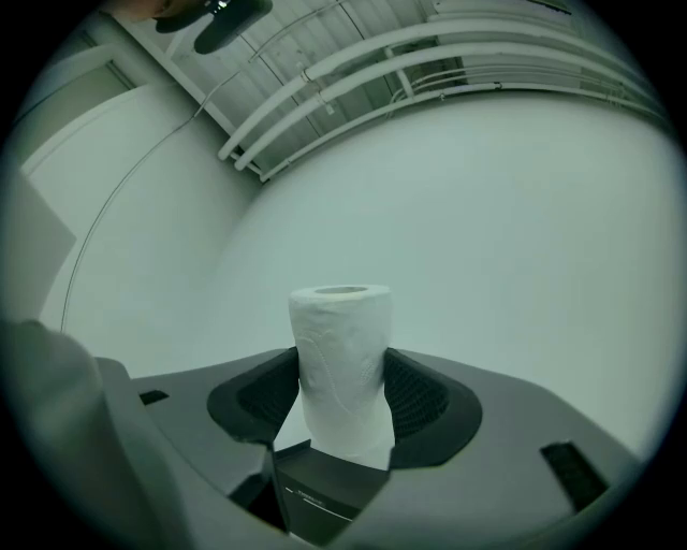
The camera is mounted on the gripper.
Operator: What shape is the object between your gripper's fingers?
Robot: Roughly a cylinder
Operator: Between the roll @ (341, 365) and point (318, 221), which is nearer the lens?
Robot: the roll @ (341, 365)
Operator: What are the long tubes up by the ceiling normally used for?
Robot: Carrying fluids or cables
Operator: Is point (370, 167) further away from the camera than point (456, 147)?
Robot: yes
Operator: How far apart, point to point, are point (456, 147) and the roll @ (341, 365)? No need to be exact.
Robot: around 64 cm
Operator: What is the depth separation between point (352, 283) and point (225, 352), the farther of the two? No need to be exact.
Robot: around 9 cm
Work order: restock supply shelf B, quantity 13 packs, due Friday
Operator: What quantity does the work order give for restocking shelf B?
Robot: 13 packs
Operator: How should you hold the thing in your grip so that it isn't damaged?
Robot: Gently, without squeezing hard
